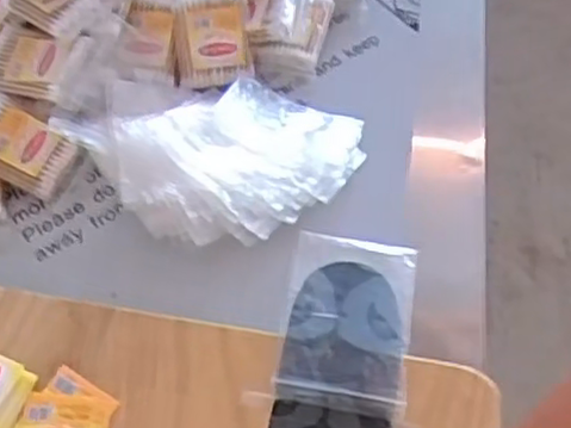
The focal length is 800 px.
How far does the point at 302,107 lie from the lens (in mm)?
605

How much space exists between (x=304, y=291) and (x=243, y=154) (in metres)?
0.13

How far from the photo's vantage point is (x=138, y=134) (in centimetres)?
54.4

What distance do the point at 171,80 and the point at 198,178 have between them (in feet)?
0.36

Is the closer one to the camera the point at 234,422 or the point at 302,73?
the point at 234,422

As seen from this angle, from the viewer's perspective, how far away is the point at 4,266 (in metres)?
0.54

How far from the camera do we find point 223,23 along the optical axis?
59.4 cm

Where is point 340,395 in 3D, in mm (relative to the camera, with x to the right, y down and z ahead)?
(27, 91, 420)

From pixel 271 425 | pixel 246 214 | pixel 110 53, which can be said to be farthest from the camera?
pixel 110 53

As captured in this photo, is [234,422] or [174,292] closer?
[234,422]

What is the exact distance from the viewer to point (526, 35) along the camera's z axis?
4.219 ft

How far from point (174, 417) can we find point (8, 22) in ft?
1.12

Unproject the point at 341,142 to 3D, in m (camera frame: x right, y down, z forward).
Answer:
(0.040, -0.051, 0.574)

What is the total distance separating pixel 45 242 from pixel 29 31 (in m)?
0.17

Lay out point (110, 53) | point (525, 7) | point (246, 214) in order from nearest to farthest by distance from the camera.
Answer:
point (246, 214)
point (110, 53)
point (525, 7)

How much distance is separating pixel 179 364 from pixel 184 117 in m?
0.19

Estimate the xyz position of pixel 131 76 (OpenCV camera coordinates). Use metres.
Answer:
(-0.115, -0.102, 0.589)

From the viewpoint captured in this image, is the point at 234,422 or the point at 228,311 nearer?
the point at 234,422

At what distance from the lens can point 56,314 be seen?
1.477 ft

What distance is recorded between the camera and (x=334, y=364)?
427 millimetres

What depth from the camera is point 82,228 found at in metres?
0.54

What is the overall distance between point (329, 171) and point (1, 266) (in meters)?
0.23

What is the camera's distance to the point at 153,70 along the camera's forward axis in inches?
23.40
